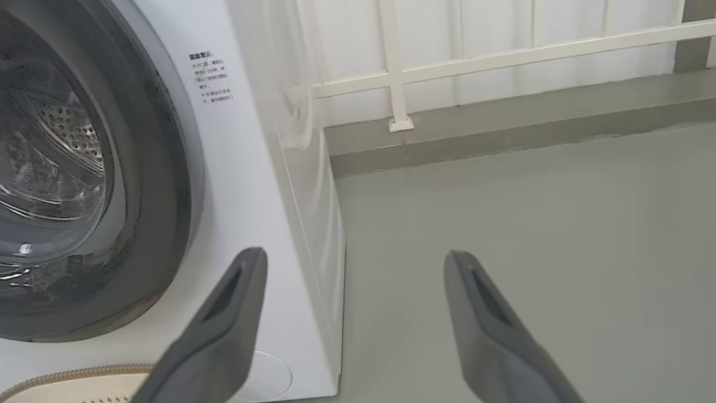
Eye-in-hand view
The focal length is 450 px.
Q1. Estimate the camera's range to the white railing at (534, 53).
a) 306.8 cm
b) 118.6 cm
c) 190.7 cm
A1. b)

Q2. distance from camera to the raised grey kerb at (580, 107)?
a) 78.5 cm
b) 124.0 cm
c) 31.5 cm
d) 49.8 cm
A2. b)

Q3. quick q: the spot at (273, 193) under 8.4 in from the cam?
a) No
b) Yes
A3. a)

